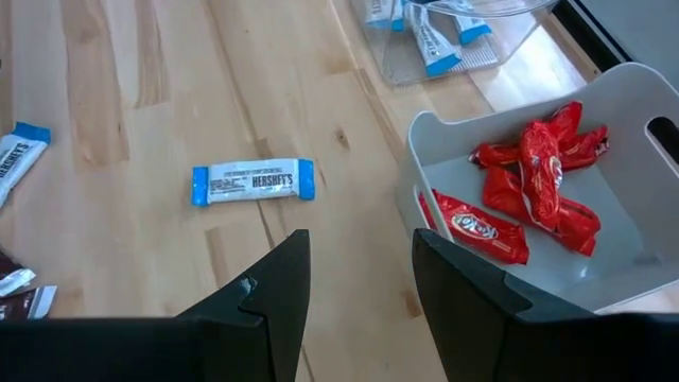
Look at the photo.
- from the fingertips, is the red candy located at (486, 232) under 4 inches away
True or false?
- False.
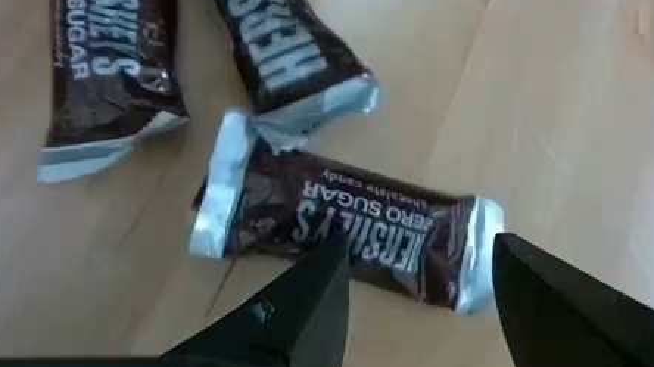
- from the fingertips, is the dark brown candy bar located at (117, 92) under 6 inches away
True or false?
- True.
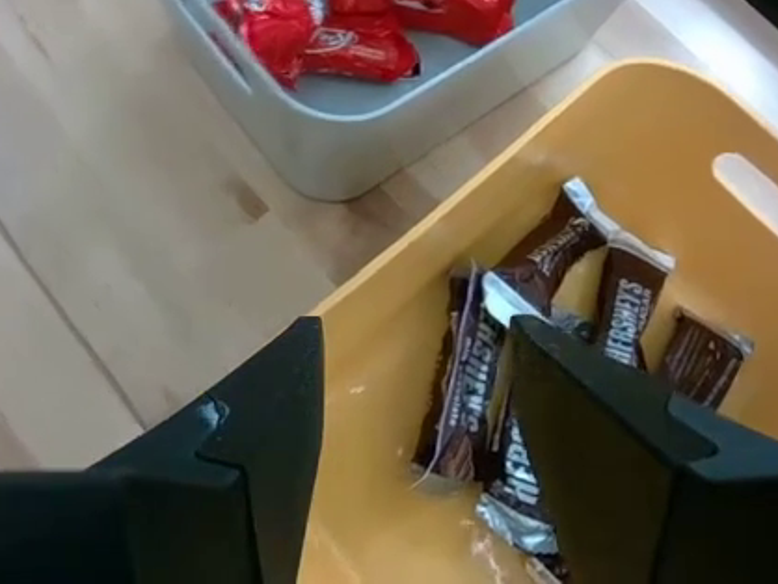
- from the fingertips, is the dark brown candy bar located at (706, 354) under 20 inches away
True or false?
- True.
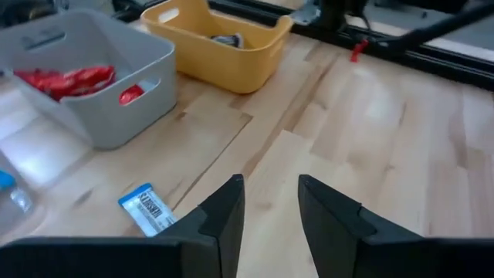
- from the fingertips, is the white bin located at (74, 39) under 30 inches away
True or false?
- True.
